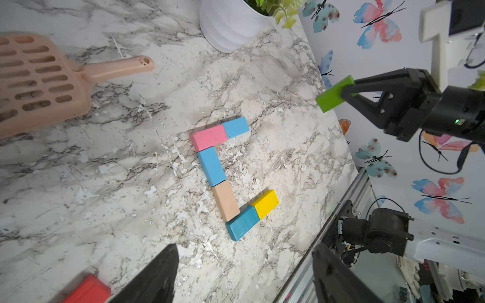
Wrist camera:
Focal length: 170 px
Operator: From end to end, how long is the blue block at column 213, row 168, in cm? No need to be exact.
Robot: 6 centimeters
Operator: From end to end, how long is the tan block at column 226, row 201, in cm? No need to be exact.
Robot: 6 centimeters
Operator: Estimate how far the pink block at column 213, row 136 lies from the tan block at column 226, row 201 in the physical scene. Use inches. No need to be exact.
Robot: 4 inches
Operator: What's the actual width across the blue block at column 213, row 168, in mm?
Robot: 31 millimeters
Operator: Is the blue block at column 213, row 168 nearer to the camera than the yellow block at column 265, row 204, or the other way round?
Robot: the blue block
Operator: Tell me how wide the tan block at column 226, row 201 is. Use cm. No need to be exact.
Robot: 3 centimeters
